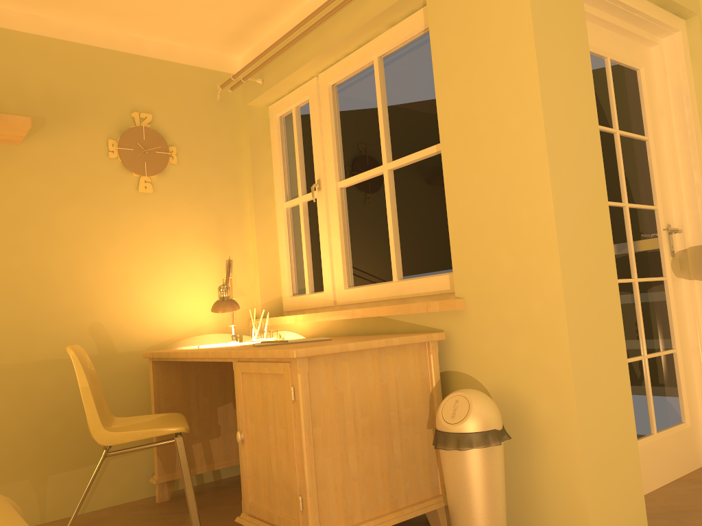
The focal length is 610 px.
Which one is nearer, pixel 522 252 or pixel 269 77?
pixel 522 252

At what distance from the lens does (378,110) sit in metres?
2.85

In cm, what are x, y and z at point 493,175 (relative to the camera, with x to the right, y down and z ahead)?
(50, -31, 215)

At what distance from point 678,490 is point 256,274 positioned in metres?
2.31

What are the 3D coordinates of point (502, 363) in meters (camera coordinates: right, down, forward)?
(0.53, 0.35, 2.13)

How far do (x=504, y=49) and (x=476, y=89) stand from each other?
0.17m

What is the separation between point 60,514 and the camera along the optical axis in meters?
2.77

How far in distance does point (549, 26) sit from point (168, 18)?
196 centimetres

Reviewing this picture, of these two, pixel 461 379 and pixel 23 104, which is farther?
pixel 23 104

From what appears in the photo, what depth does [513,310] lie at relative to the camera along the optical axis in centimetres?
209

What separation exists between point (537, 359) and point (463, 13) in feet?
4.22

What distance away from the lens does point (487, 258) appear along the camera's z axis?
218 centimetres

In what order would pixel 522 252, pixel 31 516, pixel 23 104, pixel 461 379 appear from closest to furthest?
pixel 522 252 → pixel 461 379 → pixel 31 516 → pixel 23 104

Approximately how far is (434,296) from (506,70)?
96 cm

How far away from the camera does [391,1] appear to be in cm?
257

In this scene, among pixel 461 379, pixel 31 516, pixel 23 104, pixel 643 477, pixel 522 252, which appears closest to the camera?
pixel 522 252

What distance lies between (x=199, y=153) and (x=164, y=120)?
0.25m

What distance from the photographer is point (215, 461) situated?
308 cm

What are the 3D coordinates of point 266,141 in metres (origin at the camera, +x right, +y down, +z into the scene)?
(-0.51, -0.73, 3.63)

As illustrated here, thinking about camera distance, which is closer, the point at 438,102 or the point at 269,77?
the point at 438,102

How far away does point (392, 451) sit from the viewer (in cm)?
213

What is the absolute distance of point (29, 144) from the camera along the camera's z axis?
2.88 metres

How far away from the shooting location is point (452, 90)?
2.30 meters
